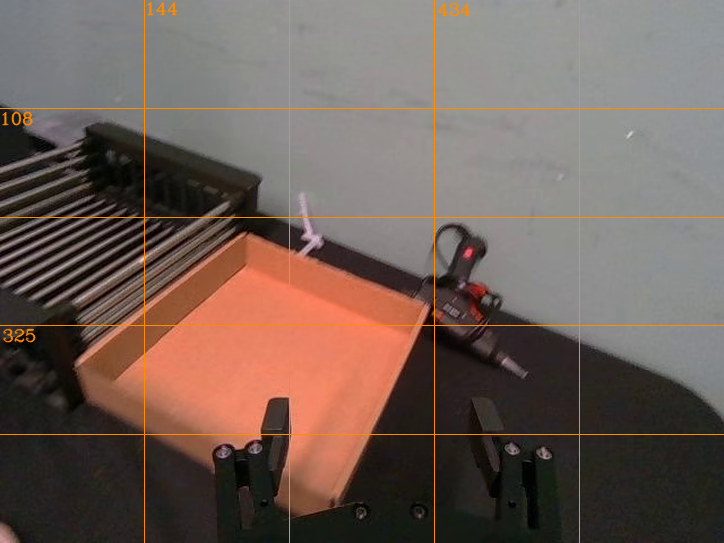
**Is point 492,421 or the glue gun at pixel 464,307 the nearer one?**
point 492,421

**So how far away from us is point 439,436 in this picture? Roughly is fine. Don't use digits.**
thirty-four centimetres

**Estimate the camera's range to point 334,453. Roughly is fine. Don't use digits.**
thirty-two centimetres

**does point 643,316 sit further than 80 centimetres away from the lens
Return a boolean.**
false

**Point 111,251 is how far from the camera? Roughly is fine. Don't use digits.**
forty-four centimetres

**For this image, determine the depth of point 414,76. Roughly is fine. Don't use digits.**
forty-one centimetres

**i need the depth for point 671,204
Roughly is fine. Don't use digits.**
thirty-eight centimetres

